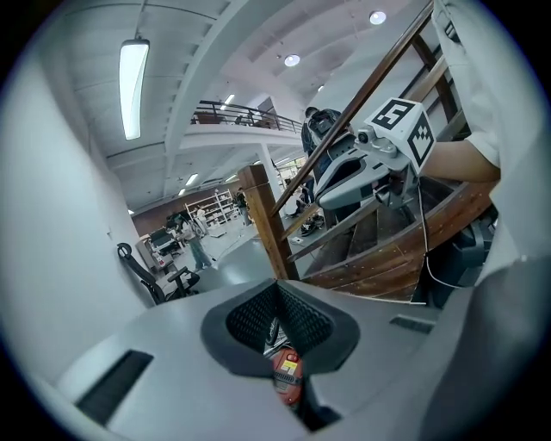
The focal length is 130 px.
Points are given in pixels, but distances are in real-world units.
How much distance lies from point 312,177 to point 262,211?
359.3 centimetres

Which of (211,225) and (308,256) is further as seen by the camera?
(211,225)

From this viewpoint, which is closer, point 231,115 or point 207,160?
point 231,115

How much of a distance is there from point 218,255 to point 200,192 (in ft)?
13.089

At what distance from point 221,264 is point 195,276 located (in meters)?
1.153

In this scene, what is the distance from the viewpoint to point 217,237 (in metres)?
5.223

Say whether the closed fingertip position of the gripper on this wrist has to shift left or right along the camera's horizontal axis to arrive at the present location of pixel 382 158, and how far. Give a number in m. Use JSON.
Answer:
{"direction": "right", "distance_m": 0.137}

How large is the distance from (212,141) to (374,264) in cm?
332.8

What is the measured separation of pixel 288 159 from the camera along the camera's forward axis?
558.8cm

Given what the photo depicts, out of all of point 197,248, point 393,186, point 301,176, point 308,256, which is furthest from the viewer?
point 197,248

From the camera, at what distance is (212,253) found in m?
3.464

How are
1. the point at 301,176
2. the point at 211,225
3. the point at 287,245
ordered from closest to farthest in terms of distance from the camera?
the point at 301,176
the point at 287,245
the point at 211,225

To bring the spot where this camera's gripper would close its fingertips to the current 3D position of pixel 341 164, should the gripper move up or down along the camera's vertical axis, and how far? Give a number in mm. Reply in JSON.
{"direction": "up", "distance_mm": 139}

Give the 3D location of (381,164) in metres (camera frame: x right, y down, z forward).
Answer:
(0.143, -0.073, 0.140)

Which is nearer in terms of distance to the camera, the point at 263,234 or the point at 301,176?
the point at 301,176

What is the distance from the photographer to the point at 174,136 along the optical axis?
59.98 inches

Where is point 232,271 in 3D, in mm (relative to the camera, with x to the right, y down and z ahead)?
(-750, 928, 2071)

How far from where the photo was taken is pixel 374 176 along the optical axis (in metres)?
0.141

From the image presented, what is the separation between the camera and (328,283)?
103.3 centimetres

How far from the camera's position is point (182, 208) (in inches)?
214.42

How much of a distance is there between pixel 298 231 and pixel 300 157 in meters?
4.340

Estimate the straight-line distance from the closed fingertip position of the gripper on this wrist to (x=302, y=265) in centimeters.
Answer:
171.3

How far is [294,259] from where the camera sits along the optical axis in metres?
1.043

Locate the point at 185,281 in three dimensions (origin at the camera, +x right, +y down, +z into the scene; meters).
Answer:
(-0.995, 0.703, 1.183)

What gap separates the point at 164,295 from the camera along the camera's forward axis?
958mm

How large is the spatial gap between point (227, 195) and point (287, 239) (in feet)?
18.172

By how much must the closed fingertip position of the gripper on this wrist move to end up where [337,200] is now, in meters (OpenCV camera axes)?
(0.074, -0.077, 0.054)
